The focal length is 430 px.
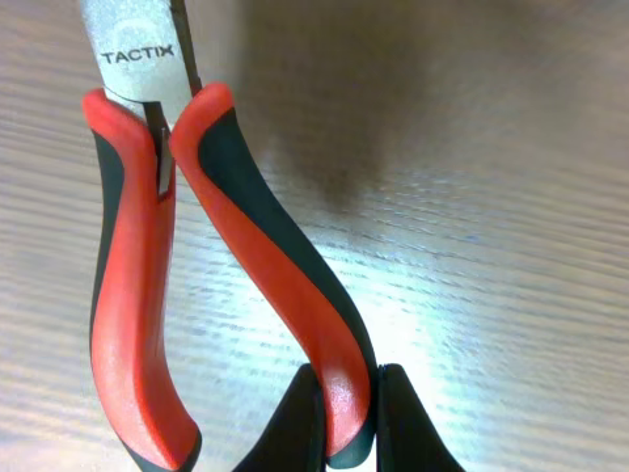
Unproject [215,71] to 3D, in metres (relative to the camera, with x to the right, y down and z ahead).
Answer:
(-0.028, -0.047, 0.124)

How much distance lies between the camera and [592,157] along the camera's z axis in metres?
0.12

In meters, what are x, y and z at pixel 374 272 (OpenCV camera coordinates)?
(0.020, 0.012, 0.139)

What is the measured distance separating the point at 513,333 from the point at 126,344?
120 millimetres

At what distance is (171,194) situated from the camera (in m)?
0.08

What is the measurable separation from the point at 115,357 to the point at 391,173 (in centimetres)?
8.6

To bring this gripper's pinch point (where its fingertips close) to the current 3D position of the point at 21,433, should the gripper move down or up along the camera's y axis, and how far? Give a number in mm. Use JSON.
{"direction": "down", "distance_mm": 44}

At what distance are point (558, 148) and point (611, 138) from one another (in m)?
0.01

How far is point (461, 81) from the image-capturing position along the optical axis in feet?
0.38

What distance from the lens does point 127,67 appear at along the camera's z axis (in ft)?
0.24

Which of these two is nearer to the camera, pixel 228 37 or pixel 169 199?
pixel 169 199

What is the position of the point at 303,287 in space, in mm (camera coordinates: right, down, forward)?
(-2, 10, 80)

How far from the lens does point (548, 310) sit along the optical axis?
137 millimetres

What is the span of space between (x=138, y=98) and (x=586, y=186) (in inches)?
4.84

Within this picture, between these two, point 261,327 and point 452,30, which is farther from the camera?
point 261,327

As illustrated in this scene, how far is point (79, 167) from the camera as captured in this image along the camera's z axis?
5.42 inches

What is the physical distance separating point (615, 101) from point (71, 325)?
191mm

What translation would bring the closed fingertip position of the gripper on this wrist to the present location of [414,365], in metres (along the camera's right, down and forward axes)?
(0.028, 0.012, 0.055)

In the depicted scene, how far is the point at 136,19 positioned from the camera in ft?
0.23

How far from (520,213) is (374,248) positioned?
0.05 meters

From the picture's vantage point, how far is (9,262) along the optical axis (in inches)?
5.98

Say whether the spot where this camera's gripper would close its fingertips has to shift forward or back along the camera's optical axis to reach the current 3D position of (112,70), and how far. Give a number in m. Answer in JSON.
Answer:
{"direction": "back", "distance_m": 0.022}

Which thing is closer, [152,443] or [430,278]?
[152,443]

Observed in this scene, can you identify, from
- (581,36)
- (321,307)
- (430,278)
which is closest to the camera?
(321,307)

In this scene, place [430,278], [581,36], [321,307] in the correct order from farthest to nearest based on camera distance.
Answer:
[430,278] → [581,36] → [321,307]

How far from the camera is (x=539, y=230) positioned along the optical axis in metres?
0.13

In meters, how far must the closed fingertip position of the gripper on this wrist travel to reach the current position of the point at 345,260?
0.05
